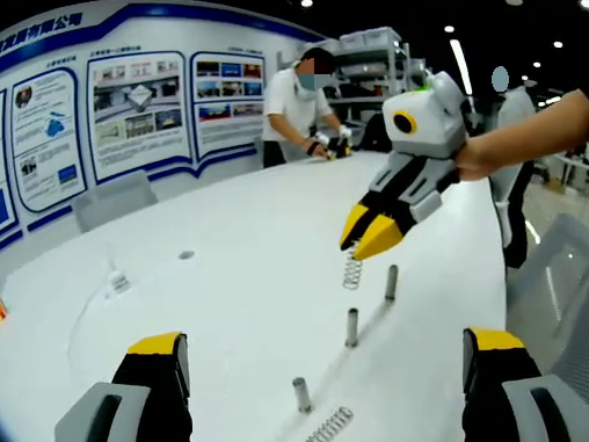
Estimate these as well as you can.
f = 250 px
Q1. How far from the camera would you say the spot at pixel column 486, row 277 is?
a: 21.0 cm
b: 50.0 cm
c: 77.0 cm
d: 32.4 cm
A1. d

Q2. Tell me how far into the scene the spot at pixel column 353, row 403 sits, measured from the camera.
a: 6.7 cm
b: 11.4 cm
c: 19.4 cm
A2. c

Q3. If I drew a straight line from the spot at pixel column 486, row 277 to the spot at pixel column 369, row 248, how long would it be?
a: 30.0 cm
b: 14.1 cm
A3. a

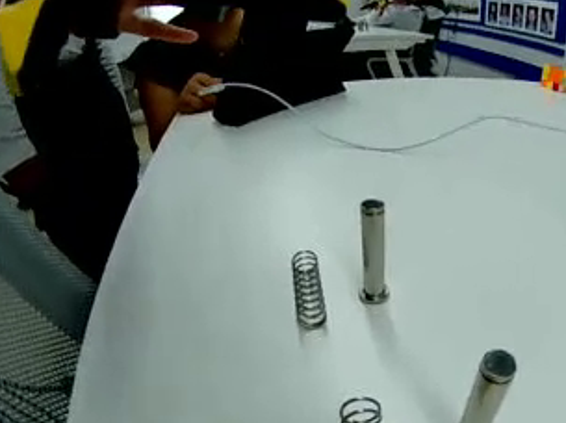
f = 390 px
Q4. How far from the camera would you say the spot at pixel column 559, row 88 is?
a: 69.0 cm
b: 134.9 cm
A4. a

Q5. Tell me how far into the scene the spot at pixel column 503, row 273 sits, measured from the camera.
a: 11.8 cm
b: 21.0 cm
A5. b

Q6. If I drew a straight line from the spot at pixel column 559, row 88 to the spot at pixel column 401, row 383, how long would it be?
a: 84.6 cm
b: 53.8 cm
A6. a

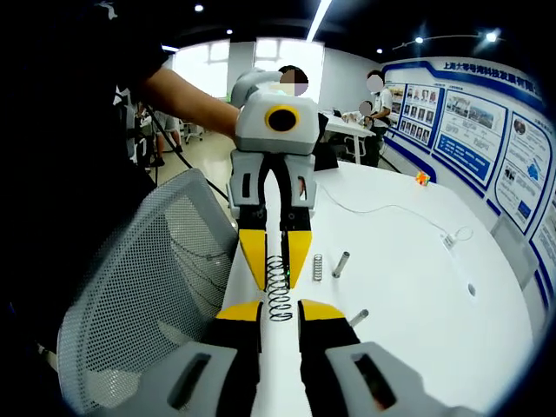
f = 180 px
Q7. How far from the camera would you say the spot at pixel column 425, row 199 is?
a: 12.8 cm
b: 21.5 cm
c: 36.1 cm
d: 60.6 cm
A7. d

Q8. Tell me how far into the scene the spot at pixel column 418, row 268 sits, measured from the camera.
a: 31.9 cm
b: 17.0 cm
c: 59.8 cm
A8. a

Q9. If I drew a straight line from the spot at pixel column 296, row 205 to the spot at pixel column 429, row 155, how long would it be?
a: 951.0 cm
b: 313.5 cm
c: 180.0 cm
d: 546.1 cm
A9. b

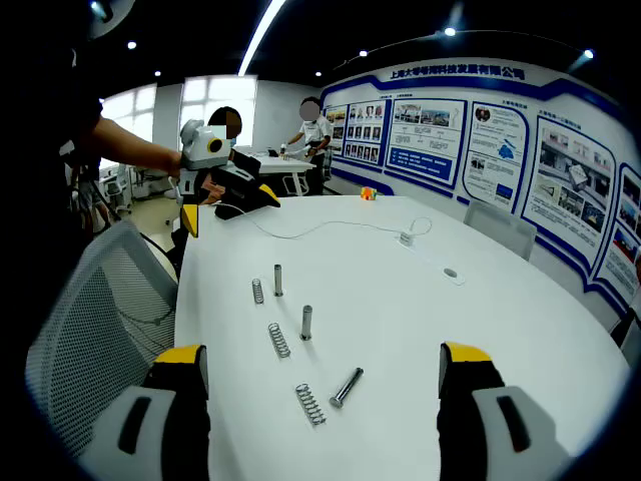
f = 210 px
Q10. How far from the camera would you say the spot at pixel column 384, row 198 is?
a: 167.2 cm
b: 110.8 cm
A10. b

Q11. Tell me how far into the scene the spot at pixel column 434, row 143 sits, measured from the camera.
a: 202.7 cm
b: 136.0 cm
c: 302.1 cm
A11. a

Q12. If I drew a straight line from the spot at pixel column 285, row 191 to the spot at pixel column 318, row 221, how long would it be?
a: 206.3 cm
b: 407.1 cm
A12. a

